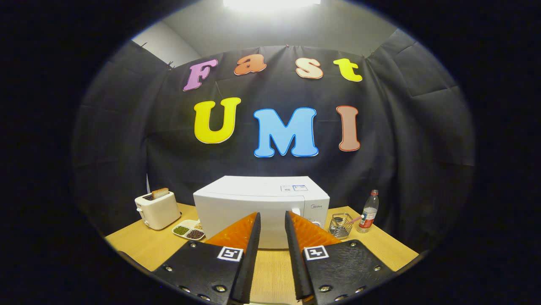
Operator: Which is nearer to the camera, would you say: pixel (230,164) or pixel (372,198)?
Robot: pixel (372,198)
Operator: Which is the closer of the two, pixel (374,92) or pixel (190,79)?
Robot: pixel (374,92)
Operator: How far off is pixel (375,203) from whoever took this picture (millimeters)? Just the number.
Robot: 371
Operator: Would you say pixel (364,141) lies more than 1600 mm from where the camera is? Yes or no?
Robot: No
